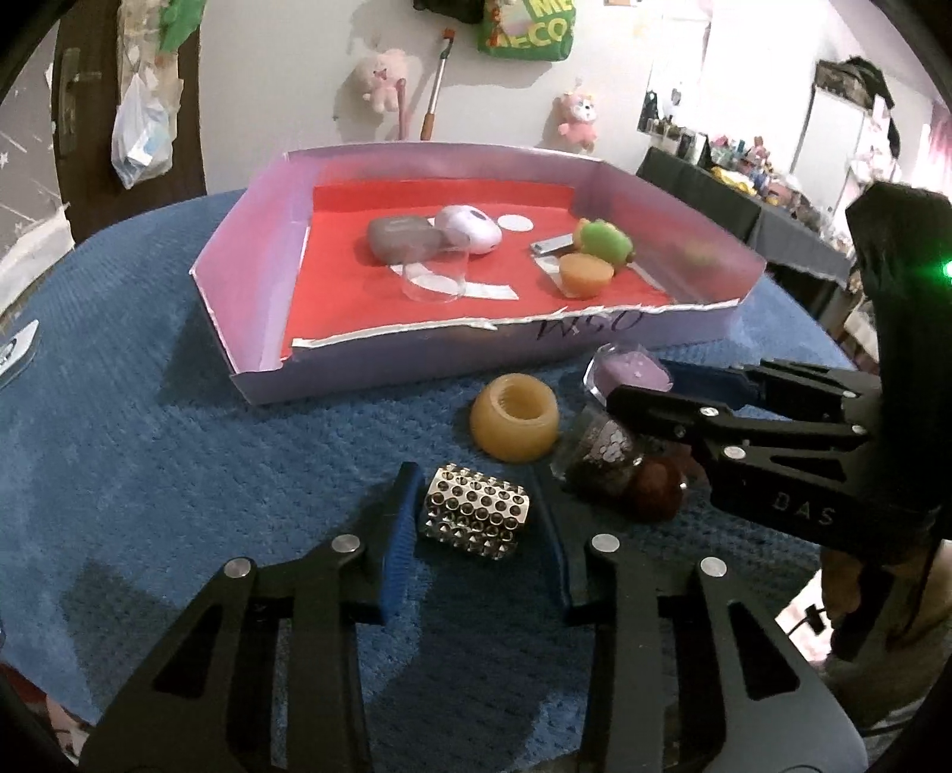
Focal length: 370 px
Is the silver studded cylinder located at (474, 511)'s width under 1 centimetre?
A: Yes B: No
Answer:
B
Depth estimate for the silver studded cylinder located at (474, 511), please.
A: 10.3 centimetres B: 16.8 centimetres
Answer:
A
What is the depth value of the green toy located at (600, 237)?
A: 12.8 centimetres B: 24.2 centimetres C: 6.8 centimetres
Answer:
B
